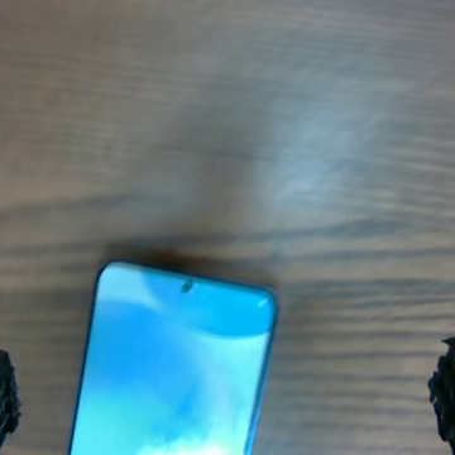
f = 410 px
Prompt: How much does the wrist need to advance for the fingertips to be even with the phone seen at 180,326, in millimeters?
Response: 60 millimeters or so.

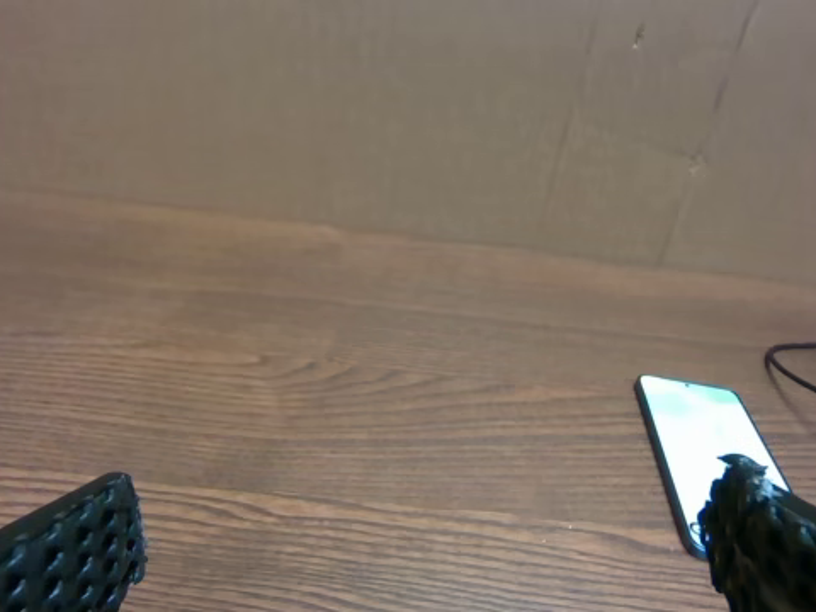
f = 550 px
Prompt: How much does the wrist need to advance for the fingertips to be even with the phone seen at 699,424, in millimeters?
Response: 236 millimeters or so.

